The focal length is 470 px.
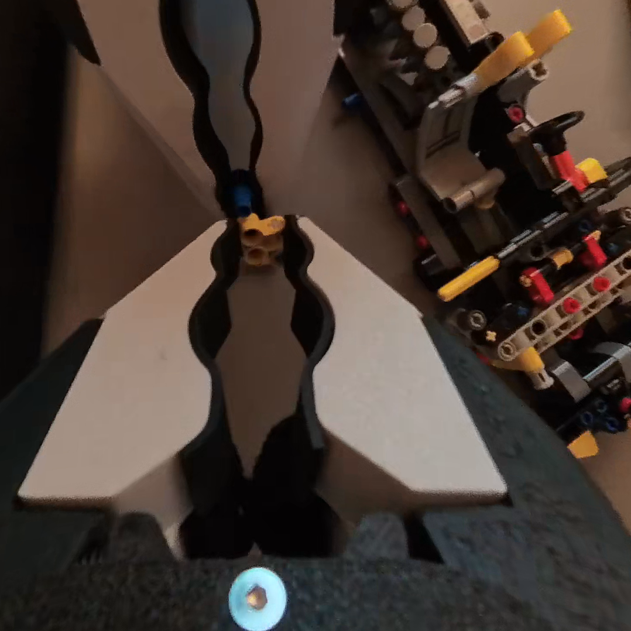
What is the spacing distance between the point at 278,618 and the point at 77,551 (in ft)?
0.086

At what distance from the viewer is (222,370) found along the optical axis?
18.2 cm

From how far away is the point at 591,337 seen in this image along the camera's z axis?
8.35 inches

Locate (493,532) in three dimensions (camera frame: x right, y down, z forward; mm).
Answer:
(22, 27, 65)

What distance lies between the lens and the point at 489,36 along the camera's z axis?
0.516 feet

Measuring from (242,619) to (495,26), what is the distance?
0.248m

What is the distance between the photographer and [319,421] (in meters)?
0.076

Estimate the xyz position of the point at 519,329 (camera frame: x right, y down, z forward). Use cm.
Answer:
(7.3, 0.4, 18.4)

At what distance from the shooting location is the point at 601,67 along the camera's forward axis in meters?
0.229

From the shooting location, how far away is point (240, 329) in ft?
0.604

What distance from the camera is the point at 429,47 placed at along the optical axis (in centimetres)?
16.3

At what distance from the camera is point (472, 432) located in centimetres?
7.7

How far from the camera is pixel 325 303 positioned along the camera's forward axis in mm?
99

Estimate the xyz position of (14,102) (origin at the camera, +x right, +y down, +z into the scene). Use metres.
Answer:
(-0.103, -0.073, 0.145)

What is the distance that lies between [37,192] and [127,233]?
34 mm
